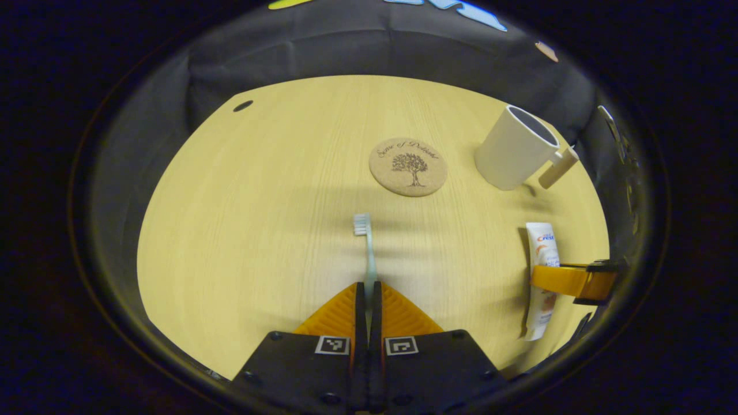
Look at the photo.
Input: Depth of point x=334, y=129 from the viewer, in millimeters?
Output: Maybe 241 millimeters.
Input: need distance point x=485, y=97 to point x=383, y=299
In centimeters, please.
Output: It comes to 61.6 centimeters.
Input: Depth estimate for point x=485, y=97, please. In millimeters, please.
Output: Estimated at 359 millimeters.
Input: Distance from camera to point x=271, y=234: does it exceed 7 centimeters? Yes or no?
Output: Yes.
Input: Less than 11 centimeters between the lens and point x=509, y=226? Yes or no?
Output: No.
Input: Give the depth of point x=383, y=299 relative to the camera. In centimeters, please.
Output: I'd say 11.6 centimeters.
